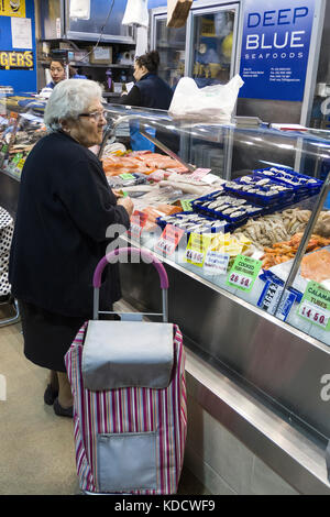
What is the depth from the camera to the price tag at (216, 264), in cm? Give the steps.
Opposite edges: (203, 262), (229, 262)
True size across the view ≈ 11.8 cm
Size in pixels = 229 - 203 = 26 px
Focal length ≈ 490 px
Depth = focal length * true size / size in pixels = 490 * 11.8 / 26 = 222.4 cm
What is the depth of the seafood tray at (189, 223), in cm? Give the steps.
Opposite edges: (156, 223), (228, 223)
True size across the view ≈ 38.2 cm
Size in pixels = 228 - 156 = 72 px
Depth = focal length * true size / size in pixels = 490 * 38.2 / 72 = 260.0 cm
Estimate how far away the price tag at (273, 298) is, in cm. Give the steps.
Opposite edges: (261, 291), (291, 308)
True size across the view ≈ 13.8 cm
Size in pixels = sqrt((291 - 261)^2 + (308 - 291)^2) = 34 px
Depth = focal length * true size / size in pixels = 490 * 13.8 / 34 = 198.9 cm
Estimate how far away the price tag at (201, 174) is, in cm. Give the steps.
Opposite edges: (191, 172), (209, 173)
True size across the view ≈ 12.6 cm
Size in pixels = sqrt((209 - 191)^2 + (173 - 172)^2) = 18 px
Depth = focal length * true size / size in pixels = 490 * 12.6 / 18 = 343.0 cm
